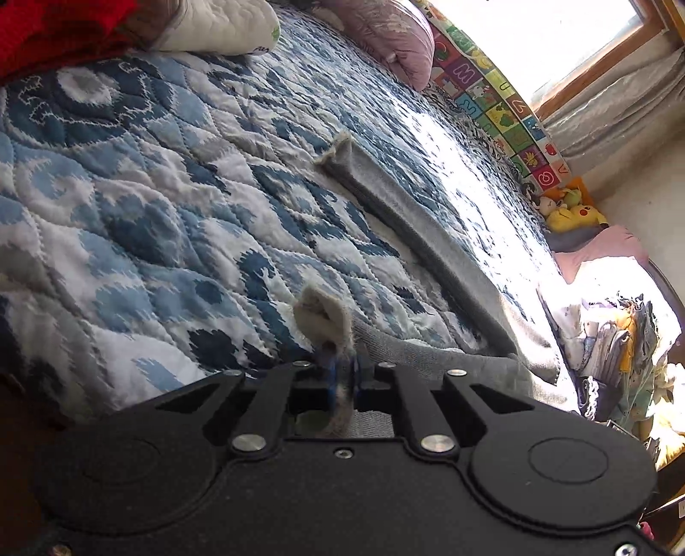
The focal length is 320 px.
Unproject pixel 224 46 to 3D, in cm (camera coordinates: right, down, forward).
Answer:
(-13.3, -25.5, 27.0)

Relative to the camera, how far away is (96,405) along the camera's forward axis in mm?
89

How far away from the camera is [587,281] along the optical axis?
1.062 metres

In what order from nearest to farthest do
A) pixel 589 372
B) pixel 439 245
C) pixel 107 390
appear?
pixel 107 390, pixel 439 245, pixel 589 372

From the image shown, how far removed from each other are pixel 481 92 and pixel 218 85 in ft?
5.793

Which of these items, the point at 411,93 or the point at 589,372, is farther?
the point at 411,93

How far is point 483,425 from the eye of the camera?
6.4cm

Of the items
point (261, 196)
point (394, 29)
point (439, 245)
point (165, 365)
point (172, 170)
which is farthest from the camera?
point (394, 29)

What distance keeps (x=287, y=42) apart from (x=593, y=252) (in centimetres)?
169.0

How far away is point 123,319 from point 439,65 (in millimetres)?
1911

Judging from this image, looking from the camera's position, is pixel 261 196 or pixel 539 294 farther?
pixel 539 294

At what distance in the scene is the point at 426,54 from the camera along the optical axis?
104.9 cm

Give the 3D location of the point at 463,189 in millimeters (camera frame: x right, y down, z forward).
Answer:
(269, -193, 666)

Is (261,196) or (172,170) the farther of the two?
(261,196)

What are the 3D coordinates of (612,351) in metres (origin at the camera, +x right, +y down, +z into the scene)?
(0.708, 0.202, 0.598)

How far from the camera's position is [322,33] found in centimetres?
78.0

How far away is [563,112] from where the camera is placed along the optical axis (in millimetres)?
1405

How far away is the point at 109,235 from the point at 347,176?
223mm

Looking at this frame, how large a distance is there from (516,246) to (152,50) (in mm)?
887

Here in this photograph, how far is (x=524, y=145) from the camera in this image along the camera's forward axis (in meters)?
1.625

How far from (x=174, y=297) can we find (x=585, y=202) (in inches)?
92.90

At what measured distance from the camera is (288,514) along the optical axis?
4.1cm

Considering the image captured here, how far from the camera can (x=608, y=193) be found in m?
1.623
